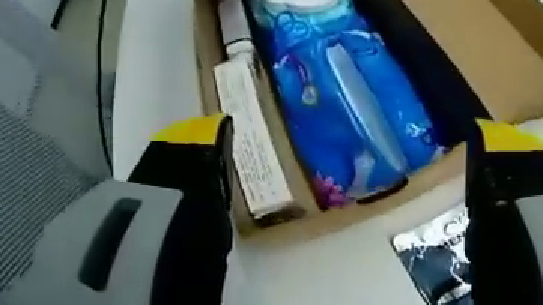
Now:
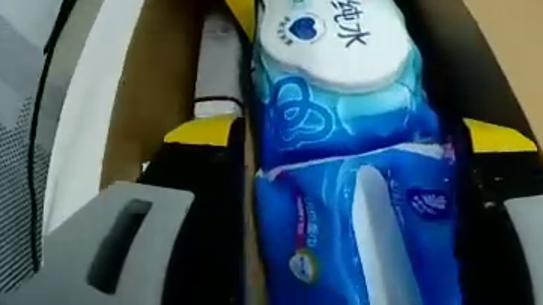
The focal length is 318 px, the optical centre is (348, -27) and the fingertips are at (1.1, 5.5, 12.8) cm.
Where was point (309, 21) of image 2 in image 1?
out of view
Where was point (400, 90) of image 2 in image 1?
[341, 7]
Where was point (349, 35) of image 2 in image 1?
out of view
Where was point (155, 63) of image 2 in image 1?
[204, 24]
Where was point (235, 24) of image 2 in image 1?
[238, 0]
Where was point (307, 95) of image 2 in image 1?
[293, 17]
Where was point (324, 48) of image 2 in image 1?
out of view
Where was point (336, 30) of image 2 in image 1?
out of view
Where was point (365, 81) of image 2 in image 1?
[322, 3]
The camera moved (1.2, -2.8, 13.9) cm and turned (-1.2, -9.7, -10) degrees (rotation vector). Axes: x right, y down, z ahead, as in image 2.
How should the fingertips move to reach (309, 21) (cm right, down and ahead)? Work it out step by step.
Same point in image 1: out of view, so can't triangulate
Depth ~ 16.2 cm
Right of the camera = (x - centre x) * depth / focal length = (309 - 348) * 16.2 / 318 = -2.0 cm
Down from the camera = (y - centre y) * depth / focal length = (21 - (-27)) * 16.2 / 318 = 2.4 cm
Offset = (right, down, depth) - fingertips = (-2.0, 2.4, 16.2) - (1.1, 5.5, 12.8) = (-3.1, -3.1, 3.4) cm
Is that point where the fingertips would close? no
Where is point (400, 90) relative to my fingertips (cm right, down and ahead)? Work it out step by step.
Same point in image 1: (341, 7)
Lens distortion: too large to triangulate
Depth ~ 13.8 cm
Right of the camera ~ 2.4 cm
Down from the camera ~ 5.4 cm
Offset = (right, down, depth) - fingertips = (2.4, 5.4, 13.8) - (1.1, 5.5, 12.8) = (1.3, -0.1, 1.0) cm
Is that point where the fingertips would close? maybe
